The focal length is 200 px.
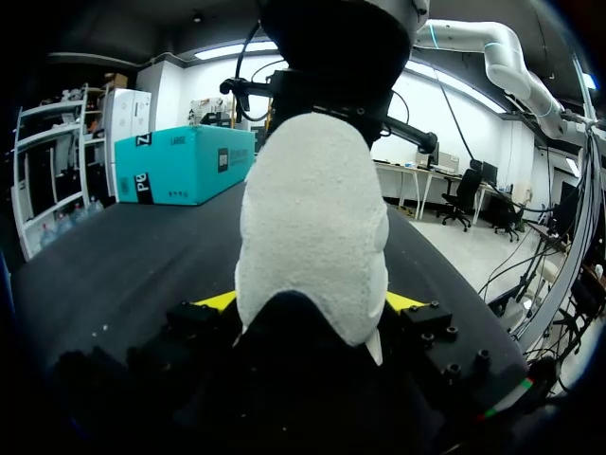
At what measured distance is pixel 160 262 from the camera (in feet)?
0.568

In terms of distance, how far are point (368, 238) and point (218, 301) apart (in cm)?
7.4

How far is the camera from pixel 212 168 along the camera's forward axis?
15.15 inches

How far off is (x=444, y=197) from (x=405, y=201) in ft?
2.758

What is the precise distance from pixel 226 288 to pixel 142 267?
4.28 inches

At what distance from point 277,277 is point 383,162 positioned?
2.920 metres

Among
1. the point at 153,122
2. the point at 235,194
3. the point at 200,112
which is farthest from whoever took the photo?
the point at 200,112

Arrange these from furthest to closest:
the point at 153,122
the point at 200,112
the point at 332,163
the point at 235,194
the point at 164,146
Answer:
the point at 200,112
the point at 153,122
the point at 235,194
the point at 164,146
the point at 332,163

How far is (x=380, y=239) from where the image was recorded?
0.228ft

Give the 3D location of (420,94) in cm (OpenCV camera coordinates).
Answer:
(190.7, -216.1, 243.7)

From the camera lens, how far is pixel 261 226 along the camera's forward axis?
0.227 feet

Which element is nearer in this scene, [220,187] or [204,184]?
[204,184]

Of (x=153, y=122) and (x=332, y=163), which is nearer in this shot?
(x=332, y=163)

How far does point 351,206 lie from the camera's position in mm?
64

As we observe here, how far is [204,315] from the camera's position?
6.5 centimetres

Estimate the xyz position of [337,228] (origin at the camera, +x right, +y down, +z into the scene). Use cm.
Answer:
(1.0, 0.2, 6.4)

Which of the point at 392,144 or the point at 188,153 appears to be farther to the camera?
the point at 392,144

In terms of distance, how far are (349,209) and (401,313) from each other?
0.051 m

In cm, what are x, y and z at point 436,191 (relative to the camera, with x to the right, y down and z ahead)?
(231.6, -55.2, 300.4)

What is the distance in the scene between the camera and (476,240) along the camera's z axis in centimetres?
211.2

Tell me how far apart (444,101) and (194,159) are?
394.6 cm

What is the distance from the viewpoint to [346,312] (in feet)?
0.215

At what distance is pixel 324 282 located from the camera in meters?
0.065
